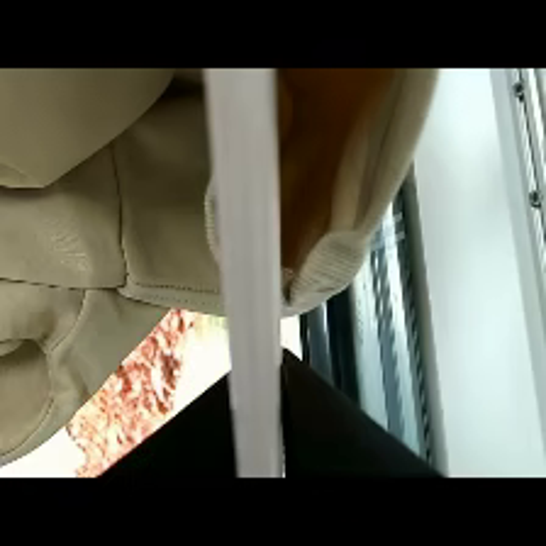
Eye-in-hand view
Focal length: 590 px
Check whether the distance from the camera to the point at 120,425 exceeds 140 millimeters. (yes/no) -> yes
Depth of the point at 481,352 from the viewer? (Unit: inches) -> 12.6 inches
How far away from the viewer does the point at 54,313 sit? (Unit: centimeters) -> 23.8 centimeters
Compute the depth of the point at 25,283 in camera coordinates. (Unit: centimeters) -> 23.2 centimeters
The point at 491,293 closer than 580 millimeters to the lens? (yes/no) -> yes
